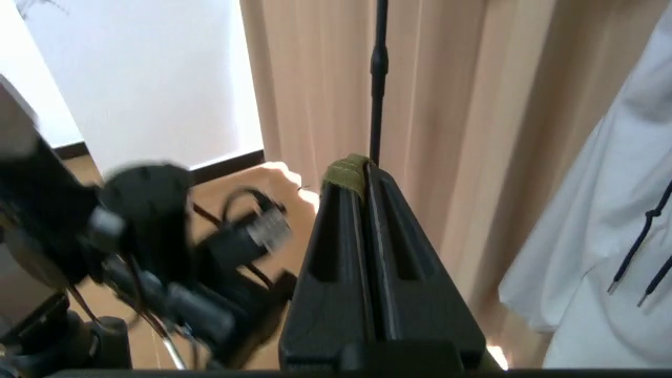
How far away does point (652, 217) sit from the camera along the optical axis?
29.7cm
